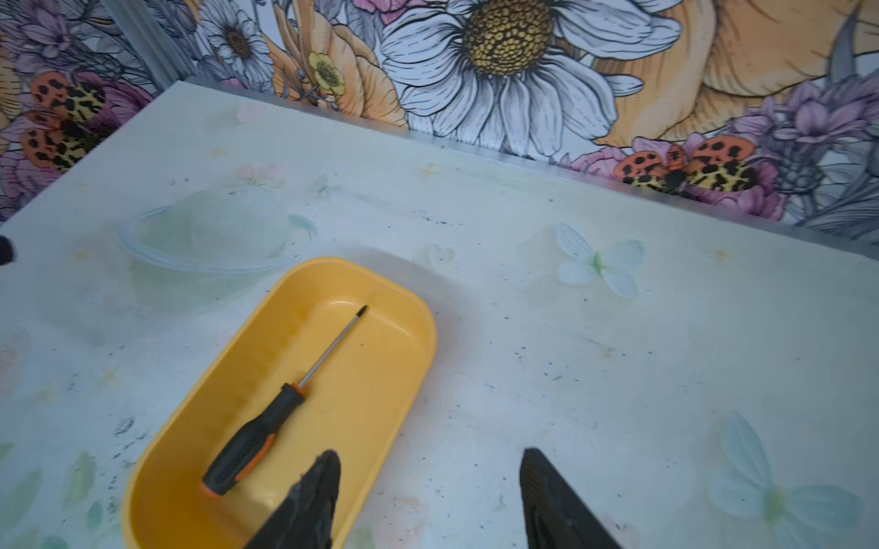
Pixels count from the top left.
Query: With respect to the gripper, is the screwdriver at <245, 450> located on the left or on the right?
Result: Left
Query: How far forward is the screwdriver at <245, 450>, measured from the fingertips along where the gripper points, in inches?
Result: 4.6 in
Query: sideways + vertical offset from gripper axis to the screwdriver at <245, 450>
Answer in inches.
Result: Left 6.3 in / down 6.0 in
